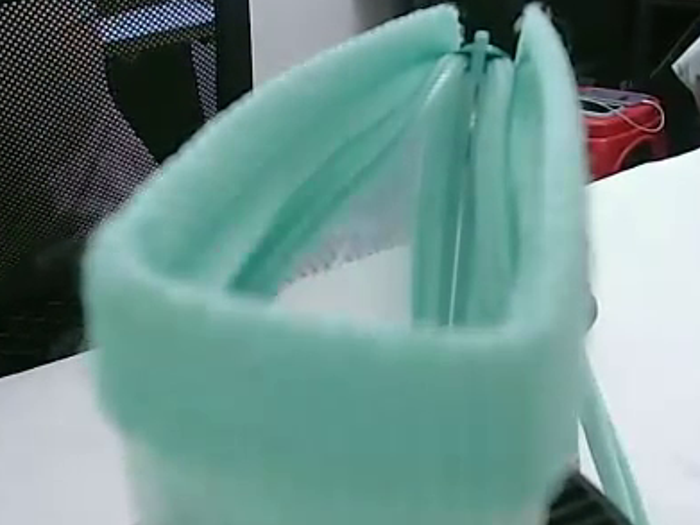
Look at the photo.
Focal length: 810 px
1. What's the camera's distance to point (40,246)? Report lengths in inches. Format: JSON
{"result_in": 24.9}
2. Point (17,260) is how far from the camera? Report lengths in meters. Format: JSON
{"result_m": 0.626}
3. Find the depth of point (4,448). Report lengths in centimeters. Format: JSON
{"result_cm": 37.7}
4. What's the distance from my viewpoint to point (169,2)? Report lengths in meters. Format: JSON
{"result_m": 0.607}
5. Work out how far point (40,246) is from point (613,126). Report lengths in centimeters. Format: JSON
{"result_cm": 148.2}
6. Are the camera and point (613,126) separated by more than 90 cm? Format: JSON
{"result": true}
